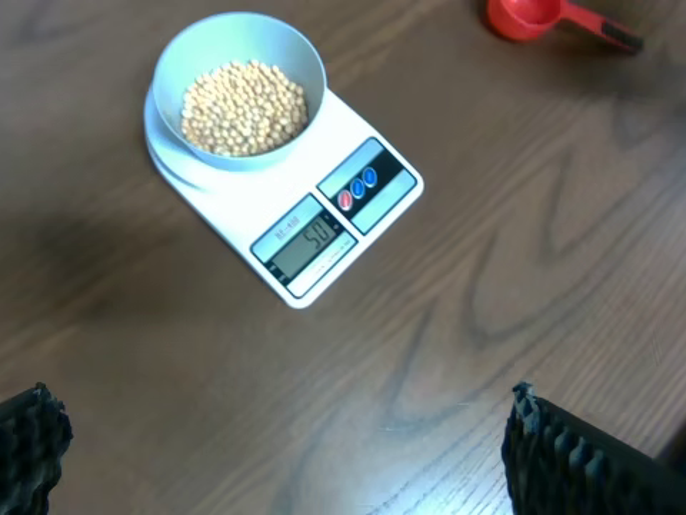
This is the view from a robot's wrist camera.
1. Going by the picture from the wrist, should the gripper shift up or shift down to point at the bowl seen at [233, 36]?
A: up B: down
A
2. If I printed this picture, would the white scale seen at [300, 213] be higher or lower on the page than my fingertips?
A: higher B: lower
A
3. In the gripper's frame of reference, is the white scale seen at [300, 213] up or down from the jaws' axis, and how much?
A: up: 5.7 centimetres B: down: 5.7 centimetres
B
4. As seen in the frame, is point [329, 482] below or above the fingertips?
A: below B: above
A
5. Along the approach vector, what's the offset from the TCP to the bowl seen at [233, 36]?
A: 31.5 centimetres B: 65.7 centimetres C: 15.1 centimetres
A
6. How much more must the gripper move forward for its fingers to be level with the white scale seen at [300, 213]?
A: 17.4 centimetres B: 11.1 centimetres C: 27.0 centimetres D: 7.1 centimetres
C
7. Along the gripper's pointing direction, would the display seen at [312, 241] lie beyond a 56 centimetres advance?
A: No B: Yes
A
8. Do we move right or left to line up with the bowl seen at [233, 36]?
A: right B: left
B
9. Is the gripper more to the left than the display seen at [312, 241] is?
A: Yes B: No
A
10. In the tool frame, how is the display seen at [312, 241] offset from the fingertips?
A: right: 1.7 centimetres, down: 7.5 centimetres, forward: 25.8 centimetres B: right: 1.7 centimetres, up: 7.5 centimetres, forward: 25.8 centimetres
A
